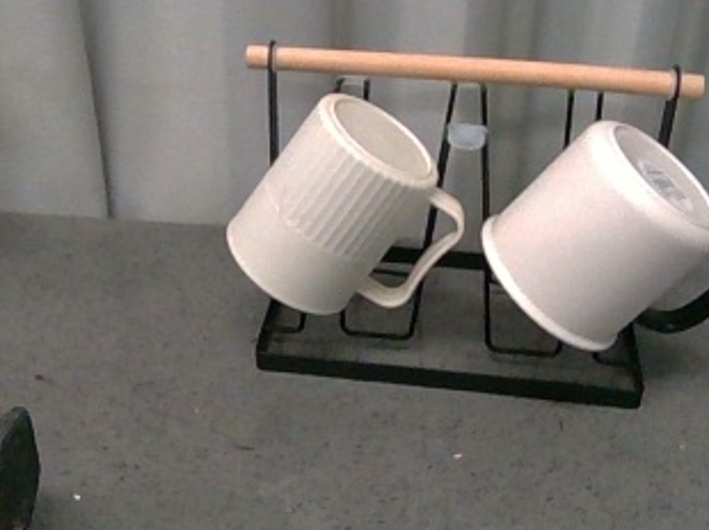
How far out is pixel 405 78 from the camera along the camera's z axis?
512 millimetres

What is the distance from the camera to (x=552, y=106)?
561 mm

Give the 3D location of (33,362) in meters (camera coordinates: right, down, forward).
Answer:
(-0.196, 0.059, 0.551)

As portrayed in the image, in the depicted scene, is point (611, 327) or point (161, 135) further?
point (161, 135)

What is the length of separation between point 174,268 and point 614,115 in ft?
1.018

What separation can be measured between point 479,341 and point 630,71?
7.32 inches

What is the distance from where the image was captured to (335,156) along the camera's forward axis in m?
0.455

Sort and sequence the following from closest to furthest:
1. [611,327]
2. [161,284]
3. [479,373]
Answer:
[611,327]
[479,373]
[161,284]

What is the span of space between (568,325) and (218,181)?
309mm

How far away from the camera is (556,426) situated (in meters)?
0.514

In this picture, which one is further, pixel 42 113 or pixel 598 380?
pixel 42 113

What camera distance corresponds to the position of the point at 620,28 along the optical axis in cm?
59.6

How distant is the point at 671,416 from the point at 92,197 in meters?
0.443

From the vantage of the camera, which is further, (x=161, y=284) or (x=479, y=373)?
(x=161, y=284)

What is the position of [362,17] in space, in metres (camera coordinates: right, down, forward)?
(0.005, -0.171, 0.620)

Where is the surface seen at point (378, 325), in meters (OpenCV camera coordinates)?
(0.015, 0.038, 0.581)

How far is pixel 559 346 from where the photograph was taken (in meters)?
0.562

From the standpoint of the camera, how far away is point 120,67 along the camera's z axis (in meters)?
0.642

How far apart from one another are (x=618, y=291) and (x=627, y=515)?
11.2 centimetres

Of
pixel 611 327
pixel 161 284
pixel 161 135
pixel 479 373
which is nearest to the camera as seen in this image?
pixel 611 327

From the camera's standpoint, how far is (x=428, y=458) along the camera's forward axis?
0.491 metres

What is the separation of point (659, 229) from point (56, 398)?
34.2 centimetres

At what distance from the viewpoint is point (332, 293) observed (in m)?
0.497
